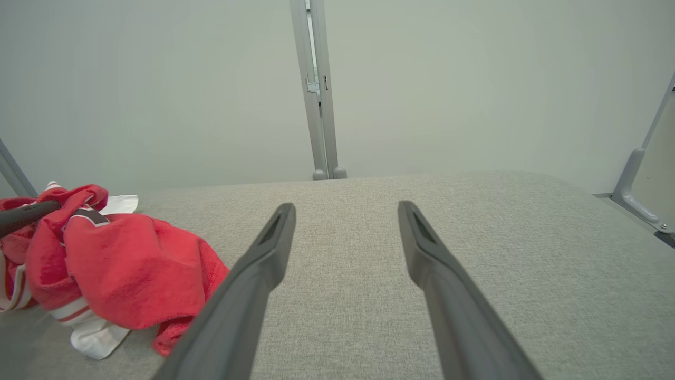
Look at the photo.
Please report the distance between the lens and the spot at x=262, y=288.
0.077 m
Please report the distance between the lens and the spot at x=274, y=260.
0.084 m
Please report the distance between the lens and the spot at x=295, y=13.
0.538 m
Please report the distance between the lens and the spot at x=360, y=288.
0.240 m
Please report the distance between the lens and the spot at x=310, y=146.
0.694 m
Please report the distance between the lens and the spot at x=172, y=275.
0.207 m
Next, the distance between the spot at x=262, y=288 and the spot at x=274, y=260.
0.010 m
